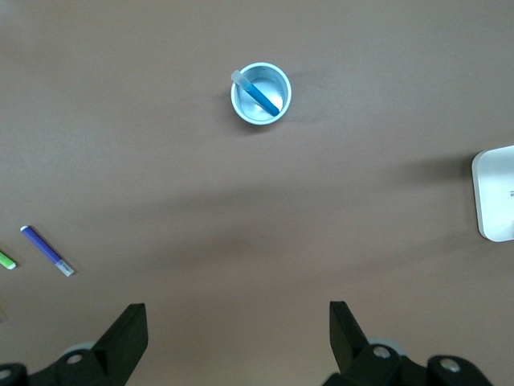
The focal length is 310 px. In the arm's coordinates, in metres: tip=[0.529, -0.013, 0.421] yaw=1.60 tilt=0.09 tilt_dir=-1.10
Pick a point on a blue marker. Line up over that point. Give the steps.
Blue marker: pixel (263, 96)
Going straight down, the gripper lands at: (269, 191)
Offset right in the image ≈ -0.007 m
Offset up in the image ≈ 0.161 m
Image right, in the arm's axes = (cos(yaw), sin(yaw)) = (cos(1.60), sin(1.60)) = (-0.029, 1.000)
Image up, in the arm's axes = (-sin(yaw), cos(yaw)) = (-1.000, -0.029)
Move = offset right × image right + offset up × image up = -0.007 × (-0.029, 1.000) + 0.161 × (-1.000, -0.029) = (-0.161, -0.012) m
New position = tip + move = (0.529, -0.013) + (-0.161, -0.012) = (0.368, -0.025) m
Length of the move = √((-0.161)² + (-0.012)²) = 0.161 m
Lined up before the move (within 0.02 m)? 0.161 ≥ 0.02, so no
